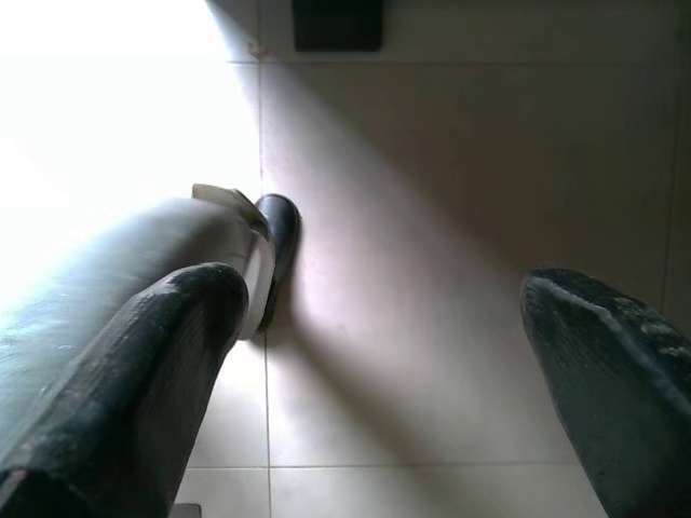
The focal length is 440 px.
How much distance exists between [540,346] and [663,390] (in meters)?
0.035

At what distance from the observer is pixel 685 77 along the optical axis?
25.28 inches

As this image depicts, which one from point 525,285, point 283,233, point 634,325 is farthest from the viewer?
point 283,233

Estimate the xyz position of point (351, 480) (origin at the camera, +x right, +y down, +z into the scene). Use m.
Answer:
(0.013, 0.355, 0.686)

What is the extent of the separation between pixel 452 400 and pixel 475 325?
0.125m

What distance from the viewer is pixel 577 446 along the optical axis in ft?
0.267

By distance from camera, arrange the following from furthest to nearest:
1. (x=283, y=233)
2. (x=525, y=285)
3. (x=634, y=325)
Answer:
(x=283, y=233), (x=525, y=285), (x=634, y=325)

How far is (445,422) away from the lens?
0.683m

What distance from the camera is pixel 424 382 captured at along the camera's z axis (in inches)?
26.46

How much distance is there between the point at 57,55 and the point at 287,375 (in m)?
0.560

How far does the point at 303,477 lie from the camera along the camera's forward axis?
0.683 m

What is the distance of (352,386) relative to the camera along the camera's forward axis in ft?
2.193

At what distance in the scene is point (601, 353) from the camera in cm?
7.0

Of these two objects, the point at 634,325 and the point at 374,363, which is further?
the point at 374,363

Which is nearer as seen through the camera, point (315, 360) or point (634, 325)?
point (634, 325)

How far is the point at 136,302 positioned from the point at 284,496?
719mm

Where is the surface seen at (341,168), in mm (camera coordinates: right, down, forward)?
(-2, -124, 627)

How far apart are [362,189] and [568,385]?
561mm

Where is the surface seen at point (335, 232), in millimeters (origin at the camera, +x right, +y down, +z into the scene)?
(-12, -33, 639)

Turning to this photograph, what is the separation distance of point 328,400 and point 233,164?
0.381 m

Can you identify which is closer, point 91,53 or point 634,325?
point 634,325

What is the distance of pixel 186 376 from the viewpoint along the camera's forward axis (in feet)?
0.238

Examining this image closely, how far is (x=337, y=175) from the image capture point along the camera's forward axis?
0.628m
